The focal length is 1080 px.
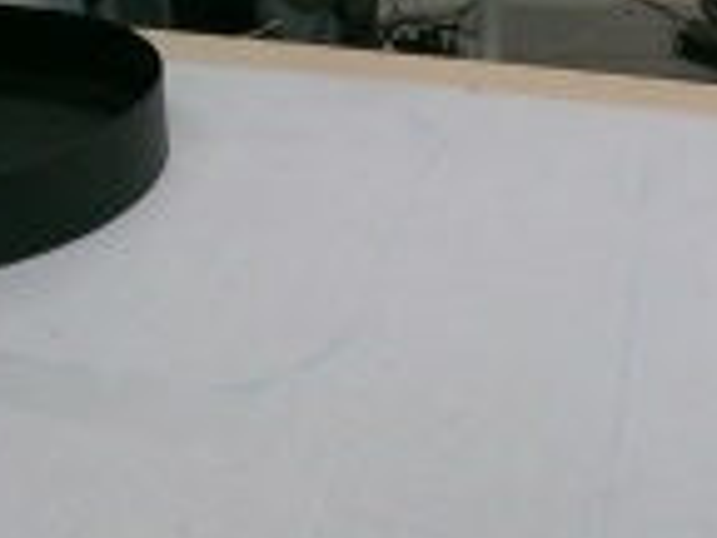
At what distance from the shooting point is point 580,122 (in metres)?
0.398

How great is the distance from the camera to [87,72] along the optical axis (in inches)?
16.23

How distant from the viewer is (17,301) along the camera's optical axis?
0.299 metres

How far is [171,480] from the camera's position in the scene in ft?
0.790

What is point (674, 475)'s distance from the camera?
0.243m

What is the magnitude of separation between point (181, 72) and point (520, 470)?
25.8cm

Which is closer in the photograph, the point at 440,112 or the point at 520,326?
the point at 520,326

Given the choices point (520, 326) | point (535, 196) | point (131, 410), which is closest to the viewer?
point (131, 410)

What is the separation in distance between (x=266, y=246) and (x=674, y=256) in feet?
0.398

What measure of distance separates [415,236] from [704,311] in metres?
0.086

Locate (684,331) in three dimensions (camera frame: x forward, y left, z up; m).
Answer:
(0.289, -0.087, -0.017)

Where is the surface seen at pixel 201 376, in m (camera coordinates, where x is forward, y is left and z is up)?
(0.272, 0.040, -0.027)

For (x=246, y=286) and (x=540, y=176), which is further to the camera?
(x=540, y=176)

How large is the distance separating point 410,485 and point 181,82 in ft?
0.803

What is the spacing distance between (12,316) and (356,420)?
0.102 metres

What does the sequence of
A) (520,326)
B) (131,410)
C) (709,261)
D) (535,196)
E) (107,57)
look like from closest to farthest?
(131,410), (520,326), (709,261), (535,196), (107,57)

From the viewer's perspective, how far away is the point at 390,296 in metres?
0.302

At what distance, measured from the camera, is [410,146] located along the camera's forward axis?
0.383 metres

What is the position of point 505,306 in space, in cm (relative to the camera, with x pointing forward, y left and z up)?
(29.9, -4.0, -1.0)

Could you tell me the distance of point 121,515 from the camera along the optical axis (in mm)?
232

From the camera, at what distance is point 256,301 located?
0.981 ft

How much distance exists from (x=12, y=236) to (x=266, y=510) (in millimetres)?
128

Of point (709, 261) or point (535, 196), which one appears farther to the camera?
point (535, 196)
